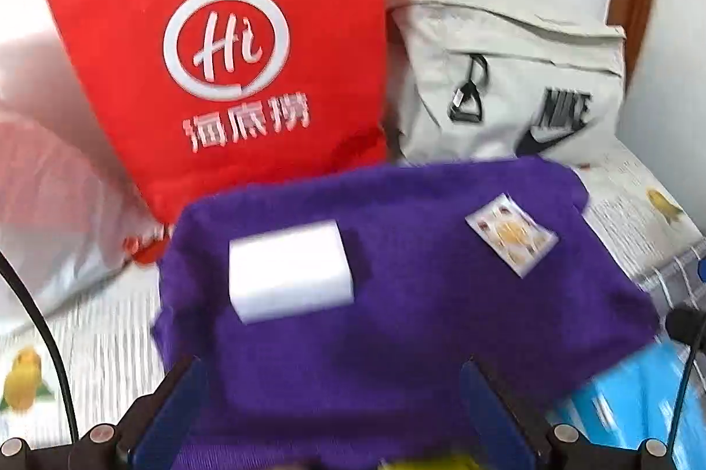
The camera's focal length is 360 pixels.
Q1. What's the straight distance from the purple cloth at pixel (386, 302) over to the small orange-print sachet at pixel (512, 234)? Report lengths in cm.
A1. 13.1 cm

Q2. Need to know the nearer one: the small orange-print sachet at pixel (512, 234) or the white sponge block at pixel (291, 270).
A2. the white sponge block

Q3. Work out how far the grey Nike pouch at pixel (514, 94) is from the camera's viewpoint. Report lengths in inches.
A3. 10.4 in

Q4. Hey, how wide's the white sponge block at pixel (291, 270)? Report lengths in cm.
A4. 8.0 cm

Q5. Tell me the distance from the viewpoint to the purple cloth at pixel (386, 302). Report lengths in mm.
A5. 251 mm

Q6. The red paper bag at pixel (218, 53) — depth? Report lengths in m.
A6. 0.200 m

